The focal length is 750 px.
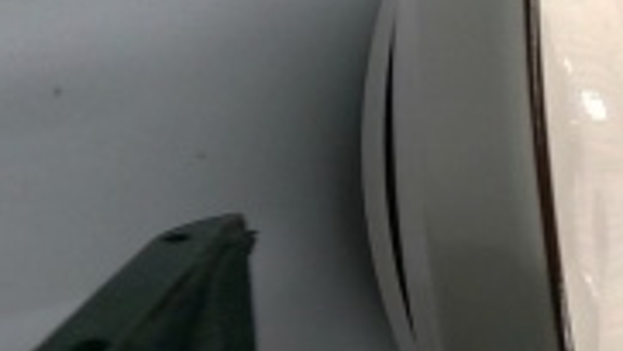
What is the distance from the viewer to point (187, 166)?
0.14m

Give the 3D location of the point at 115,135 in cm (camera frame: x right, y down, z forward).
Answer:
(-3.2, -0.6, 13.3)

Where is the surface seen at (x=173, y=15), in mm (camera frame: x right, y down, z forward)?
(-24, -28, 141)

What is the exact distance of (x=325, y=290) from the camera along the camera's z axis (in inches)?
6.11

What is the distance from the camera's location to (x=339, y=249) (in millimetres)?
158

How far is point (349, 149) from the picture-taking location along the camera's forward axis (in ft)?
0.53

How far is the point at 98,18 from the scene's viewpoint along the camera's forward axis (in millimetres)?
133

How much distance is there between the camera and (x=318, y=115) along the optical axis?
15.8 cm

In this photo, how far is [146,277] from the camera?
8.2 cm

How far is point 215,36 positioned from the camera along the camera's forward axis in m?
0.15

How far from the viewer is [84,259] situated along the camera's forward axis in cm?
12.8
